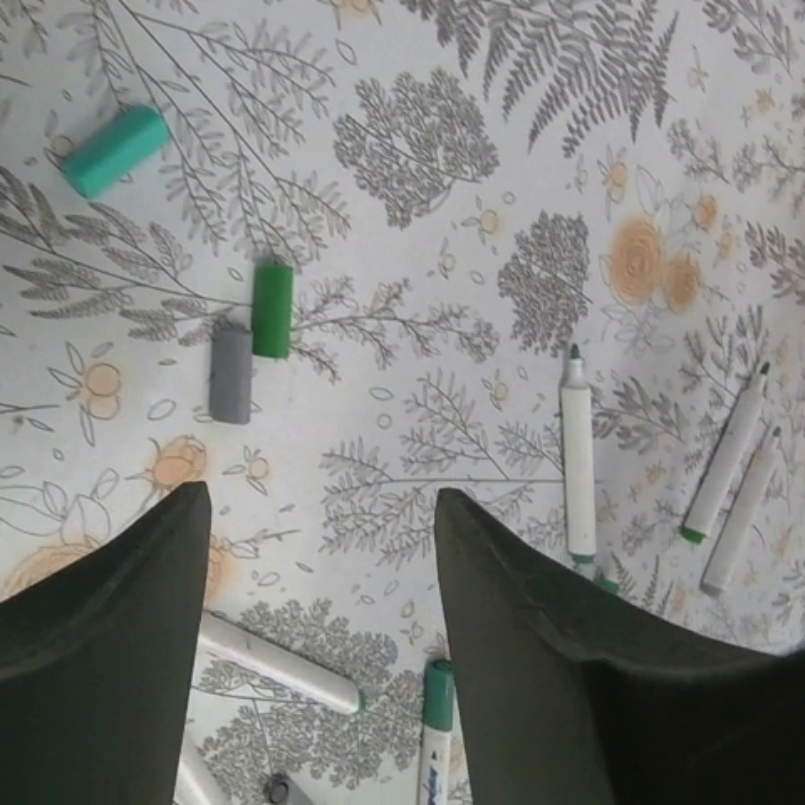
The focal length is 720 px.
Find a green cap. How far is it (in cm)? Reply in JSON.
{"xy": [272, 307], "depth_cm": 23.6}
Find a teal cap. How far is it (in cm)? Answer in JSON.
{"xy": [116, 151], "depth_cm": 19.9}
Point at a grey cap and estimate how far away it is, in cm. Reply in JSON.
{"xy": [230, 369], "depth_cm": 23.5}
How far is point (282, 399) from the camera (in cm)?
25.5
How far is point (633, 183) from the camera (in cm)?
33.1
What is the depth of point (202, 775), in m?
0.263
